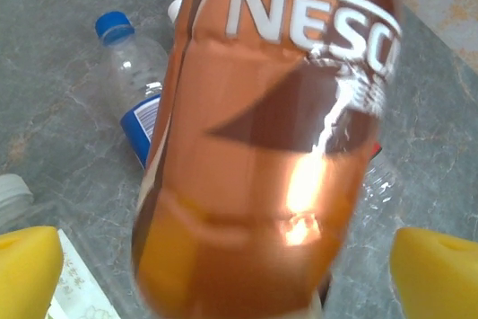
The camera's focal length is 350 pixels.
How far is it, along the gripper's heading, from the fingertips to the blue-capped bottle at 134,62? Tell me briefly.
Approx. 205 mm.
On the wrist camera, does the arm need to shift up or down to be pointed dead at the brown-labelled bottle at 288,45? Tell me briefly.
Needs to go up.
How much lateral travel brings the tool tip in line with the blue-capped bottle at 134,62? Tell me briefly.
75 mm left, approximately.
Is the brown-labelled bottle at 288,45 positioned to the left or right of the gripper in this frame? Tell me briefly.
Right for the brown-labelled bottle at 288,45.
Along the viewing direction, how far away is the brown-labelled bottle at 288,45? Tell me briefly.
Its depth is about 66 mm.
